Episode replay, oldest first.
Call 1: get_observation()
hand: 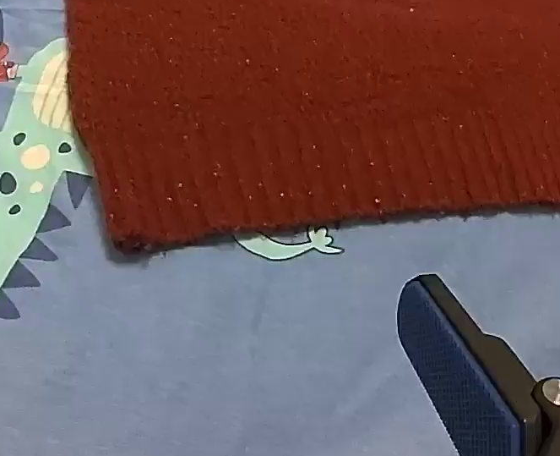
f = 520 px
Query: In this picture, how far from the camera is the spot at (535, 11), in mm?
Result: 407
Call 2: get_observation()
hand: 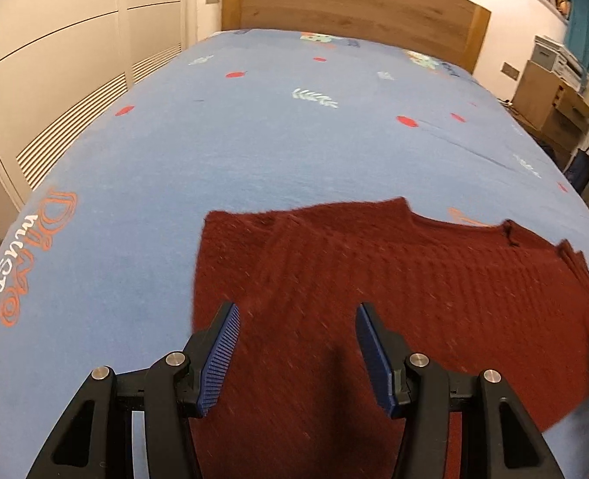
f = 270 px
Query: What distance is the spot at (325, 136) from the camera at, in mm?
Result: 404
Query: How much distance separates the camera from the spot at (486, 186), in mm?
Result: 398
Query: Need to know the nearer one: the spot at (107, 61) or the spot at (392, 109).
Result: spot at (392, 109)
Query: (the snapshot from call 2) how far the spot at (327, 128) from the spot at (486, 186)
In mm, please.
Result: 315
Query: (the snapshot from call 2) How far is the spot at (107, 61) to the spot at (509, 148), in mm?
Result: 1371
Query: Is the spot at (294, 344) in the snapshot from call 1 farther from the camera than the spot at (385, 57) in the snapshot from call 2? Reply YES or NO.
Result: NO
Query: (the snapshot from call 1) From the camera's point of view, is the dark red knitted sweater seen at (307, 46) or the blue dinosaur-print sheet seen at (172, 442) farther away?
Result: dark red knitted sweater
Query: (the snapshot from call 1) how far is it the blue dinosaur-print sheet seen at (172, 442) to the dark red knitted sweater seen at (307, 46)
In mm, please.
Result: 250
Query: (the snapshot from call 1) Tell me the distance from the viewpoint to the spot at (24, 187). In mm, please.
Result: 255
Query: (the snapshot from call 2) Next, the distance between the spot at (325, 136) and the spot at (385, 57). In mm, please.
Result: 900
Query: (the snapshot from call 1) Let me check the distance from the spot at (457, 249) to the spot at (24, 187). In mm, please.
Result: 238
